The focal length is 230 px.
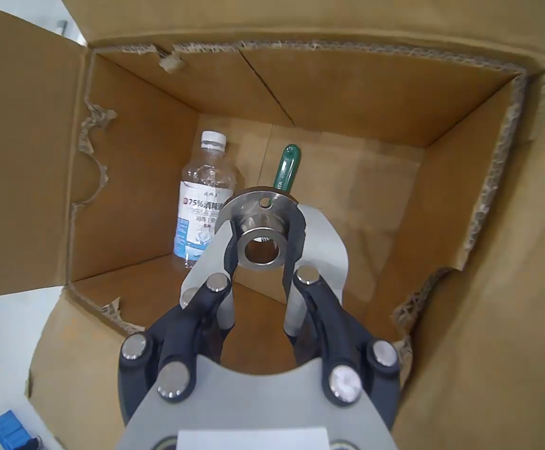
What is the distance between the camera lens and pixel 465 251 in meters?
0.11

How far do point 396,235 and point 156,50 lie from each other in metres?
0.27

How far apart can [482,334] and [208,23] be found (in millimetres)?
215

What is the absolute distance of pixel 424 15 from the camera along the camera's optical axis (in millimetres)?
90

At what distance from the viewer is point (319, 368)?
0.06 metres

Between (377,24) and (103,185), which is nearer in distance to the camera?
(377,24)

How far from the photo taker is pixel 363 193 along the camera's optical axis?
25.4cm

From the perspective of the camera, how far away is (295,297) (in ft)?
0.28

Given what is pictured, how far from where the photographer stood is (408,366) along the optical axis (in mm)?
118

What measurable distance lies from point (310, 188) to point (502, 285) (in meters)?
0.20

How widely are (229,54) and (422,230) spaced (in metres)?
0.19

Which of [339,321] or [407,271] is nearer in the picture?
[339,321]

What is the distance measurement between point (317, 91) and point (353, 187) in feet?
0.40

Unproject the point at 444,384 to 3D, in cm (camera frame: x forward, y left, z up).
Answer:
(10.3, -8.2, -7.6)

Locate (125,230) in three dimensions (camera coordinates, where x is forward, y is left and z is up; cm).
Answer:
(25.9, 17.5, -0.7)

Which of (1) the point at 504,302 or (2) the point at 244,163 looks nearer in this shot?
(1) the point at 504,302

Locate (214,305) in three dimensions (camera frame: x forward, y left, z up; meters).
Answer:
(0.080, 0.021, -0.029)

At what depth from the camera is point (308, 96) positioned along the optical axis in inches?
7.10

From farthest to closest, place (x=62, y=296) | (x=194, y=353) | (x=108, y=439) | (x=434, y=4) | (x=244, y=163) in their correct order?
1. (x=244, y=163)
2. (x=62, y=296)
3. (x=108, y=439)
4. (x=434, y=4)
5. (x=194, y=353)

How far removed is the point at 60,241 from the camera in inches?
7.98

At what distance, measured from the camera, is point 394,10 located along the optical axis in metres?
0.09

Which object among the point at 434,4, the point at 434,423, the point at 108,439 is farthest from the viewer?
the point at 108,439

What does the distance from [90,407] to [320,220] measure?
0.24m
